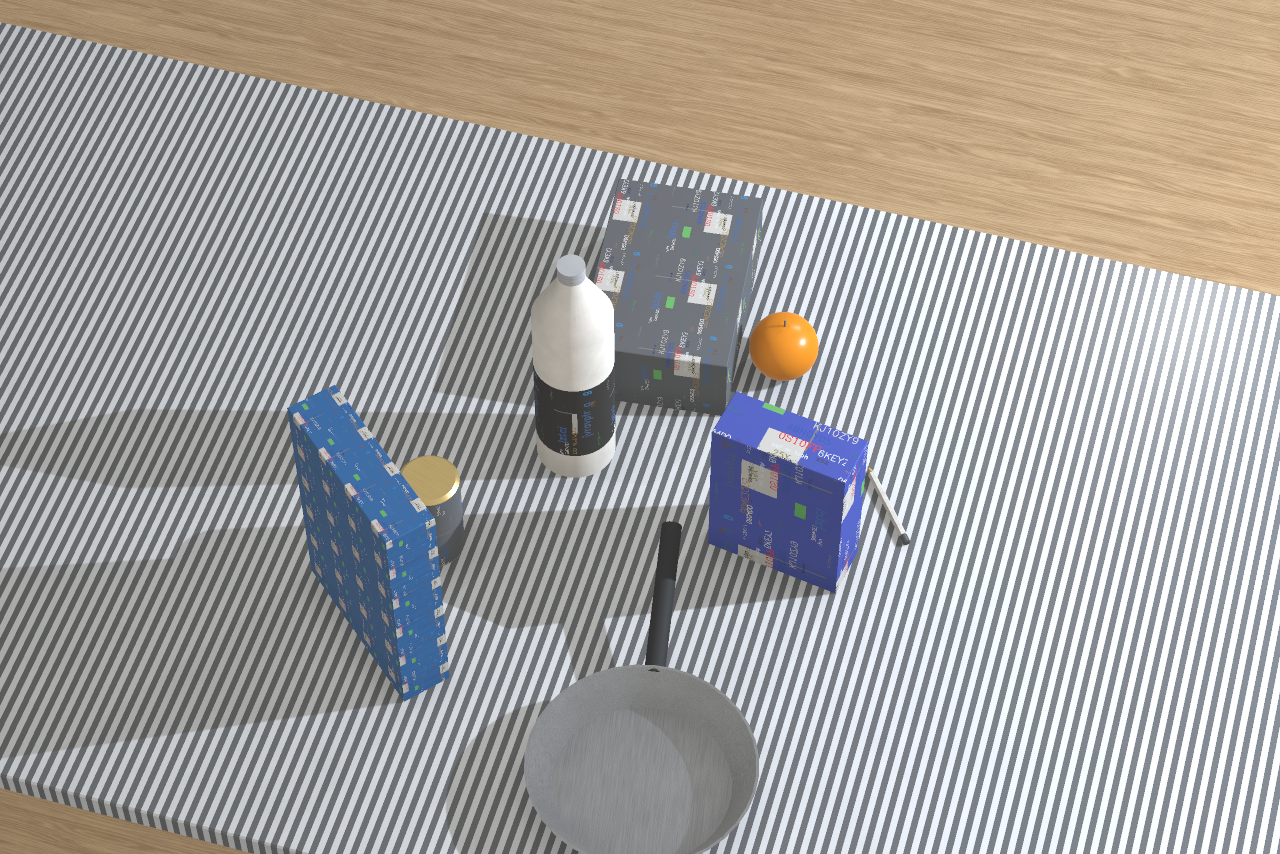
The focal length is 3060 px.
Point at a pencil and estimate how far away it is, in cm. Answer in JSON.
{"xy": [888, 507], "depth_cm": 335.6}
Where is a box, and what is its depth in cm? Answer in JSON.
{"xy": [370, 542], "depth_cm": 303.5}
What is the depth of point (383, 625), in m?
3.142
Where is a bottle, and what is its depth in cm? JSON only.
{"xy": [574, 372], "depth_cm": 324.1}
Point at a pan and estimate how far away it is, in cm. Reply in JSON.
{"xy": [643, 750], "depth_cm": 317.3}
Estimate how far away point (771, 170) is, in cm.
448.9
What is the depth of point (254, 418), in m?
3.441
